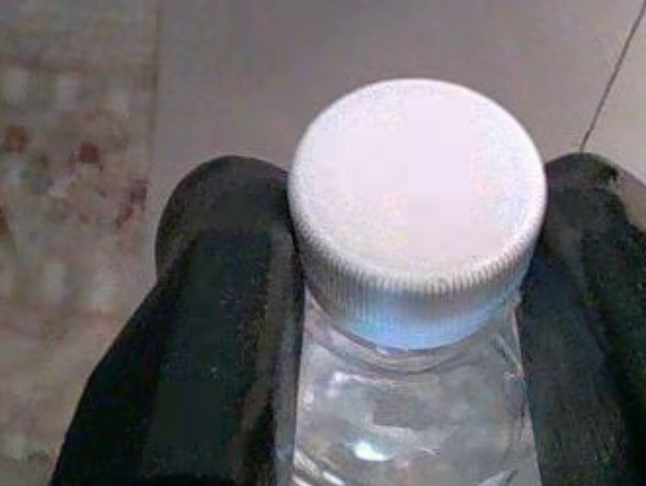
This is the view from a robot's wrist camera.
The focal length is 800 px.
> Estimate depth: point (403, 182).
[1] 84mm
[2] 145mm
[1] 84mm
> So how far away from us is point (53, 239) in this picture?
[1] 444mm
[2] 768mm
[2] 768mm
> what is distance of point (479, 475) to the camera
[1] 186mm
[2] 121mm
[2] 121mm
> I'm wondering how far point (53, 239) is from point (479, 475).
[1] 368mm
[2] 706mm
[2] 706mm
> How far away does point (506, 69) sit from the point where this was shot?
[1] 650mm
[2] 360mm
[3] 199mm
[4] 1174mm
[1] 650mm
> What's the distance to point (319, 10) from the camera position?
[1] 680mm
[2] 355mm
[1] 680mm
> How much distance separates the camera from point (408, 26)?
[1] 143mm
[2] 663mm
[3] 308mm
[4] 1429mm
[2] 663mm
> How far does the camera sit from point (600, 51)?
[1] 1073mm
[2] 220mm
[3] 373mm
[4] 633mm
[4] 633mm
